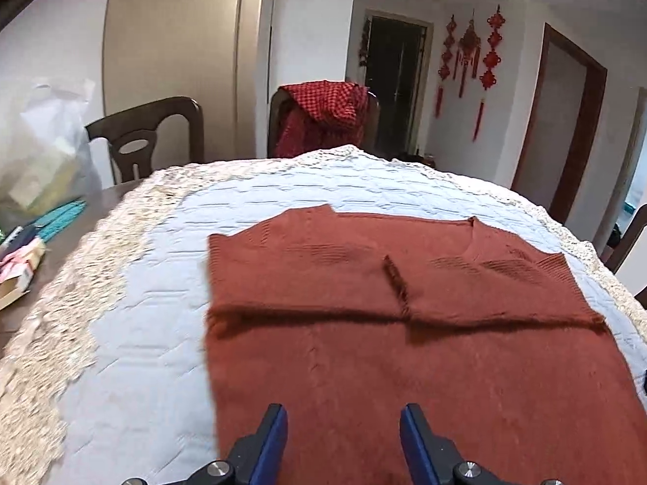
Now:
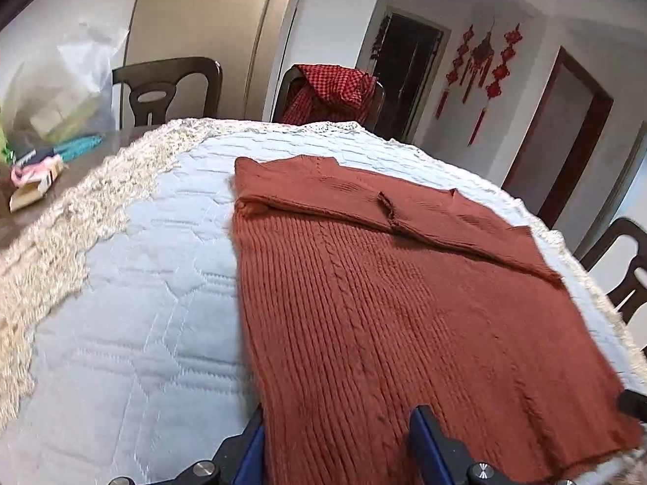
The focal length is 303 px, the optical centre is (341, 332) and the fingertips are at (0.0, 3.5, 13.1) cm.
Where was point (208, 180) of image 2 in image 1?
[181, 268]
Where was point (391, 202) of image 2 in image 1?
[400, 274]
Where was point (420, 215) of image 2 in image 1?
[436, 282]
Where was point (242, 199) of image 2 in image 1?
[213, 312]
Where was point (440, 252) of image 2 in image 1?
[462, 337]
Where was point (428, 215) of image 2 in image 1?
[446, 278]
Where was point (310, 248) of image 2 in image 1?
[299, 381]
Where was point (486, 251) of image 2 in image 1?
[519, 316]
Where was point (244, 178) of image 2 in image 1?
[217, 268]
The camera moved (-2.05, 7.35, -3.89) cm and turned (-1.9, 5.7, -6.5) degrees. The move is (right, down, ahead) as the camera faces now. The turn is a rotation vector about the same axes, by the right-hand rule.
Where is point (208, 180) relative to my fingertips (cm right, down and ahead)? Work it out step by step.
Same point in image 1: (181, 268)
Lens distortion: too large to triangulate
Depth by eye ≈ 25.8 cm
Right of the camera ≈ -13.5 cm
Down from the camera ≈ -15.4 cm
From the fingertips = (right, down, depth) - fingertips = (-13.5, -15.4, 25.8) - (0.0, 3.5, 13.1) = (-13.5, -18.9, 12.7) cm
Would the fingertips close on that exact spot? no
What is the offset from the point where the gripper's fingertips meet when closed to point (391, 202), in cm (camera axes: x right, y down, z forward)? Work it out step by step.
Same point in image 1: (400, 274)
Lens distortion: too large to triangulate
Depth by eye ≈ 25.7 cm
Right of the camera ≈ 4.6 cm
Down from the camera ≈ -11.8 cm
From the fingertips = (right, down, depth) - fingertips = (4.6, -11.8, 25.7) - (0.0, 3.5, 13.1) = (4.6, -15.3, 12.6) cm
Would the fingertips close on that exact spot? no
